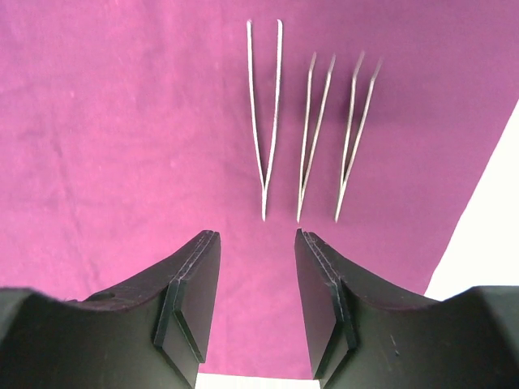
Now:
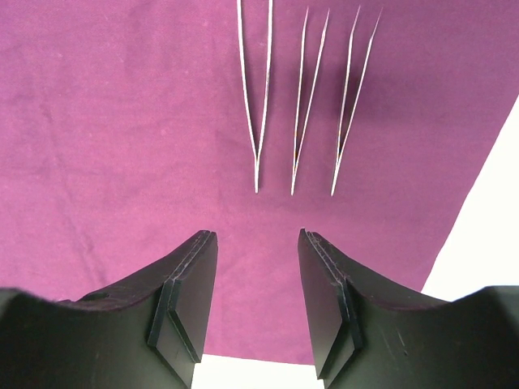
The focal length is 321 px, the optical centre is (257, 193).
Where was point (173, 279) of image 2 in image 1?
on the gripper
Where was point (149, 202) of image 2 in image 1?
[157, 230]
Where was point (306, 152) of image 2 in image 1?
[311, 182]
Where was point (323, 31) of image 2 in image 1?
[329, 72]
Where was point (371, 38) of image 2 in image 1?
[372, 79]
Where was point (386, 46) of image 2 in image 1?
[387, 86]
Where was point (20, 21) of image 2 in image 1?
[35, 63]
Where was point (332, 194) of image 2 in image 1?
[336, 220]
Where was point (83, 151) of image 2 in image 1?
[92, 183]
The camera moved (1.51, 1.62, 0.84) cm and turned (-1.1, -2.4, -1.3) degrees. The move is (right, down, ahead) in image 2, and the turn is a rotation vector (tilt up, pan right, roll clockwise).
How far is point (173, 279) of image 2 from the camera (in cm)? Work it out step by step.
Same point in image 1: it moves with the camera, so can't triangulate
Depth by eye ≈ 8.6 cm
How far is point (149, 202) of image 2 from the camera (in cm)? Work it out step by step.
Same point in image 1: (157, 230)
Lens distortion: small
Without the rotation = (157, 230) rotated by (1.1, 2.4, 1.3) degrees = (171, 221)
Shift in x = 171 − 149 = 22 px
Pixels from centre = 171 − 257 = -86 px
Depth = (focal length × move right − pixels from centre × move ahead) ÷ shift = (321 × 1.51 − (-86) × 0.84) ÷ 22 = (484.71 − (-72.24)) ÷ 22 = 556.95 ÷ 22 = 25.3 cm
